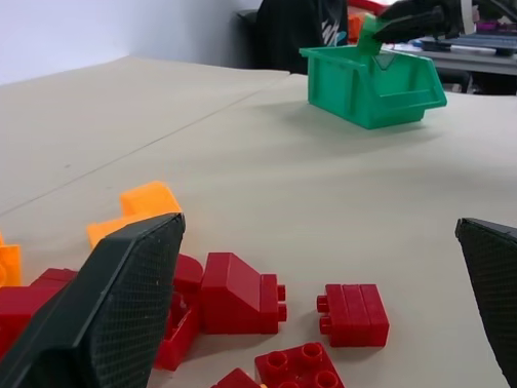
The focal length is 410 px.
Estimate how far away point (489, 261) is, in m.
0.087
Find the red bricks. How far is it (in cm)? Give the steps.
Pixel: (355, 314)
Edge pixels: (353, 284), (353, 346)
Span in the image = 346 - 284 = 62 px
Actual span ≈ 3.2 cm
Distance = focal length · actual span / span in the image = 410 · 3.2 / 62 = 21.2 cm
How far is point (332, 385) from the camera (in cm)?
15.4
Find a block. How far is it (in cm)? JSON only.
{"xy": [370, 34], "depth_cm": 51.6}
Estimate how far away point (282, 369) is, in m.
0.157
